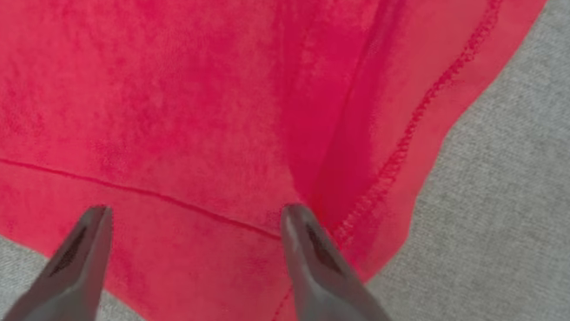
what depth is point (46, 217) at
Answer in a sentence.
The scene depth at point (46, 217) is 12.2 cm.
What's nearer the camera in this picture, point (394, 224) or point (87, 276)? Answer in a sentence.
Looking at point (394, 224) and point (87, 276), what sits nearer the lens is point (87, 276).
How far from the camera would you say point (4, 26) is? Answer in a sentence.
The camera is separated from point (4, 26) by 11.4 cm.
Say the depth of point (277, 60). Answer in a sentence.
The camera is separated from point (277, 60) by 12.6 cm.
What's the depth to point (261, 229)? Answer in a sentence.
The distance from the camera to point (261, 229) is 13.0 cm.
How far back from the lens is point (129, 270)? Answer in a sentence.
Relative to the camera, point (129, 270) sits at a depth of 12.7 cm.
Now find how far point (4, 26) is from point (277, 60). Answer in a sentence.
The distance from point (277, 60) to point (4, 26) is 8.2 cm.
